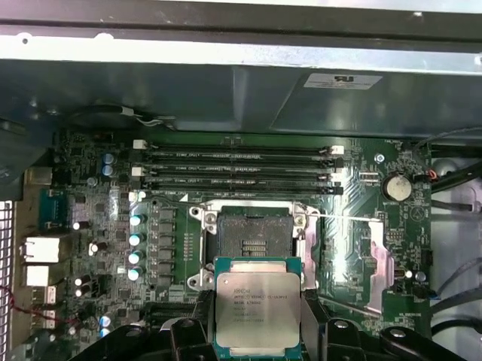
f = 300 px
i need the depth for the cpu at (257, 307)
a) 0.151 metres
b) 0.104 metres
a

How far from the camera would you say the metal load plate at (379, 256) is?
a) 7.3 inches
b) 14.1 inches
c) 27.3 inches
a

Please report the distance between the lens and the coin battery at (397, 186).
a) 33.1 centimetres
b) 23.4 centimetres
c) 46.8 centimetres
b

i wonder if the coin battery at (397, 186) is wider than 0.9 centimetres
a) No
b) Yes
b

